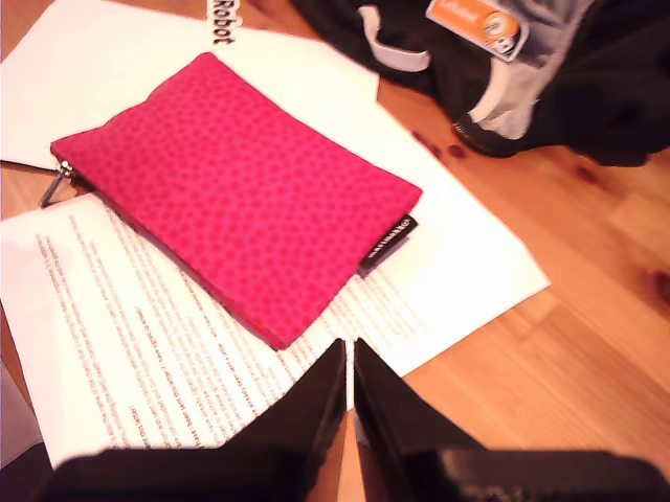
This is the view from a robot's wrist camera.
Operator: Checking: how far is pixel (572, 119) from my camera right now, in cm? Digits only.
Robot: 37.2
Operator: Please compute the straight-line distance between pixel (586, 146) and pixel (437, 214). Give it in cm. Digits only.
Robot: 15.9
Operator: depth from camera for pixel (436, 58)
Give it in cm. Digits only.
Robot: 40.6
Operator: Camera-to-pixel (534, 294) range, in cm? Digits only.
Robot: 30.7
